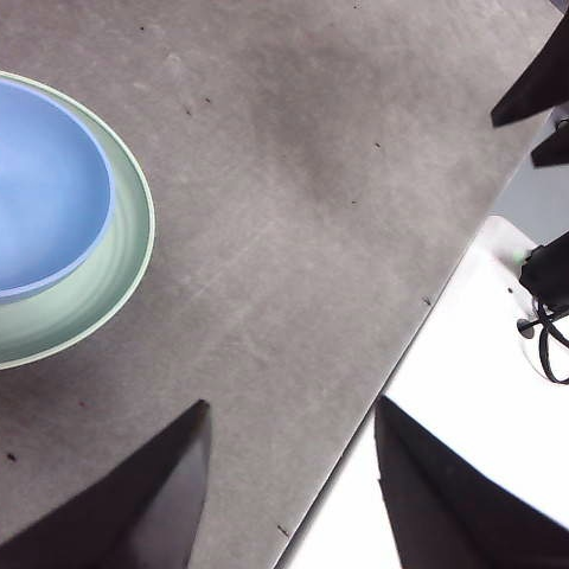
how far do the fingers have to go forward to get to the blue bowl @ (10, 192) 22.2 cm.
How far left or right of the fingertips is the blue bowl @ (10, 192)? Left: 17.3 cm.
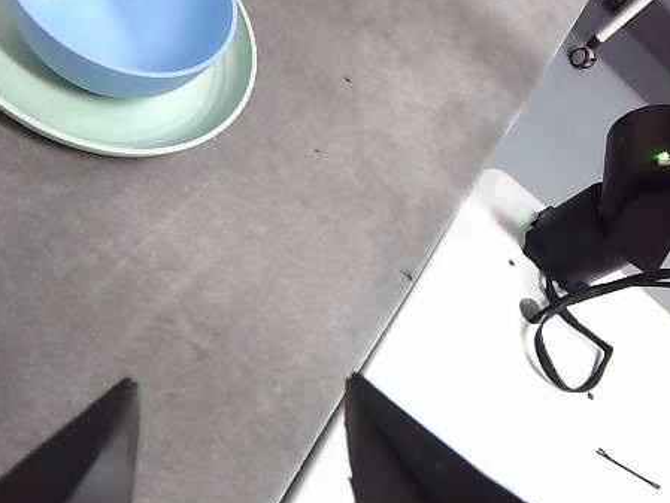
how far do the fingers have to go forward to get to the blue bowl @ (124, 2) 36.3 cm.
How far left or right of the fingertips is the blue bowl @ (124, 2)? Left: 7.9 cm.
